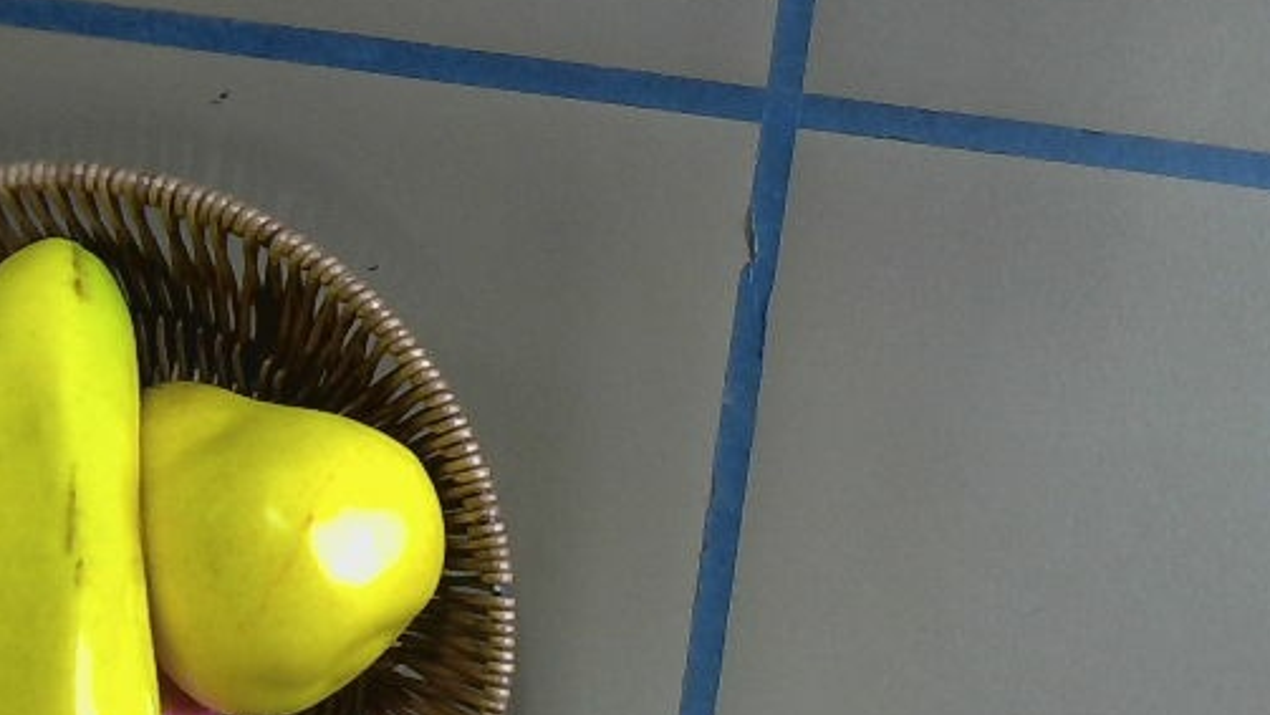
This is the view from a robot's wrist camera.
the yellow lump fruit at column 281, row 544 distance from viewpoint - 0.259 metres
the yellow lump fruit at column 281, row 544_width - 0.066 metres
